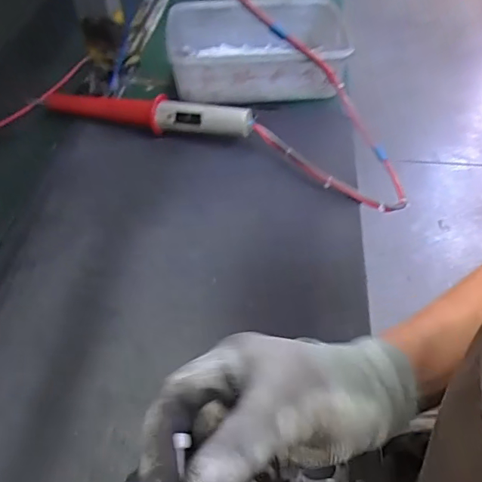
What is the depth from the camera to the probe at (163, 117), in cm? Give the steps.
Opposite edges: (46, 107), (253, 113)
Physical size across the view ≈ 23.8 cm
Size in the image = √((253 - 46)² + (113 - 107)²) = 207 px
Focal length ≈ 470 px
Depth = focal length · physical size / size in the image = 470 · 23.8 / 207 = 54.0 cm
